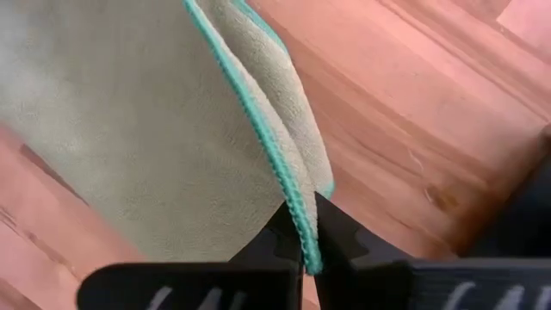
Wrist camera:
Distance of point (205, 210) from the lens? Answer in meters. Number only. 0.190
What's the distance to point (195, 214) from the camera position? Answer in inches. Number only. 7.5
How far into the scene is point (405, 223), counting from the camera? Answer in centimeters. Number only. 18.7
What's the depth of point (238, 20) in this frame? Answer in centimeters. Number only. 17.5
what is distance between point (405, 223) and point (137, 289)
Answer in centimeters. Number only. 18.5
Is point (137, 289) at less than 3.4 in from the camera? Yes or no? Yes.
